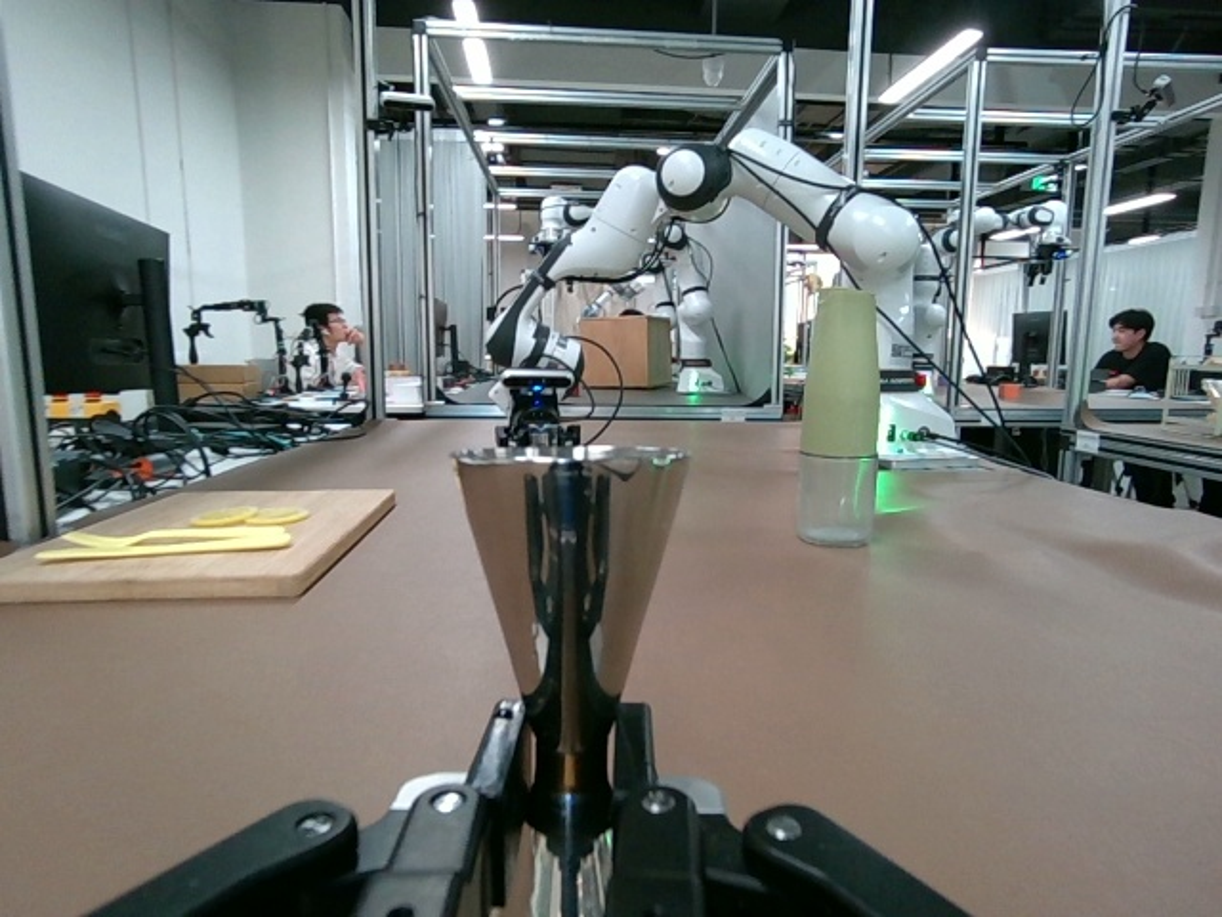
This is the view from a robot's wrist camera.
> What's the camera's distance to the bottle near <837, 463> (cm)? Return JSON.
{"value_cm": 67.0}
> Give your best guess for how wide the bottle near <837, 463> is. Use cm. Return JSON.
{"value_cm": 6.8}
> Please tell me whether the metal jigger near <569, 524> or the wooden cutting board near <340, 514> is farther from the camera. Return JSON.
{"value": "wooden cutting board"}
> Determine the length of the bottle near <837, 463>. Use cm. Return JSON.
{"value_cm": 23.1}
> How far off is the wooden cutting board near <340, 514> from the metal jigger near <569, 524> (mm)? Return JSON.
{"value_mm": 661}
